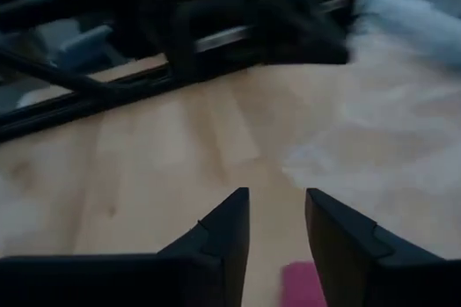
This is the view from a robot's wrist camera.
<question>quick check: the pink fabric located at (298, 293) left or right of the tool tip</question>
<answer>Right</answer>
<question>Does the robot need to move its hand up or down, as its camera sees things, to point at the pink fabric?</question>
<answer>Down</answer>
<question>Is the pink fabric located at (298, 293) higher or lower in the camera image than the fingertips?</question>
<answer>Lower</answer>
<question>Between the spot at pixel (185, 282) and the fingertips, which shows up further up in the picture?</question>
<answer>The fingertips</answer>
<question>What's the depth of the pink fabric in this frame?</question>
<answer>Approximately 8.2 inches</answer>
